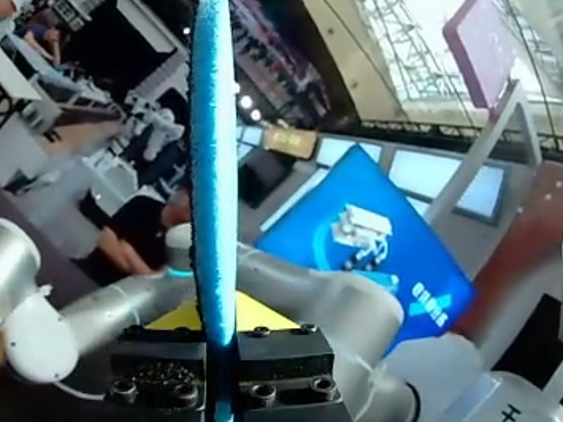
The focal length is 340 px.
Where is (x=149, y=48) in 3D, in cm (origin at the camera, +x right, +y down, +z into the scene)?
(-199.7, -250.9, 446.8)

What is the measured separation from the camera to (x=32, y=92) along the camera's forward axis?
1.719m

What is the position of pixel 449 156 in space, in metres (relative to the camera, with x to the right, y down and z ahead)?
(1.848, -0.524, 3.298)

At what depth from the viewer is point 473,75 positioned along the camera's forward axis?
1.717 m

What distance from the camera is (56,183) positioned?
294.5 centimetres

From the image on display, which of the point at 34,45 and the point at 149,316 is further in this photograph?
the point at 34,45

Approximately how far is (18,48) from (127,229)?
2.097 metres

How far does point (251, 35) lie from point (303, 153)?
7.087 ft

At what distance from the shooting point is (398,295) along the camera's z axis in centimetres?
149.0

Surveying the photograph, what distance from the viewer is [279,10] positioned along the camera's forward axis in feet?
15.622

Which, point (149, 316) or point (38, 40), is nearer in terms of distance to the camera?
point (149, 316)

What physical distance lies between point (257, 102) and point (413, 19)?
114.15 inches

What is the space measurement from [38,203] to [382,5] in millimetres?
5251

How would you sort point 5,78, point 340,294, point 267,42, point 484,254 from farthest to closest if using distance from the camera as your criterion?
point 267,42 > point 484,254 > point 5,78 > point 340,294

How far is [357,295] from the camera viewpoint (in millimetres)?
373

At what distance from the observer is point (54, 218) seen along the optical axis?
8.056 feet

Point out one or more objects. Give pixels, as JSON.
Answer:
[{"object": "insole", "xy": [214, 159]}]

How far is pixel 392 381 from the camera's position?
0.427 m
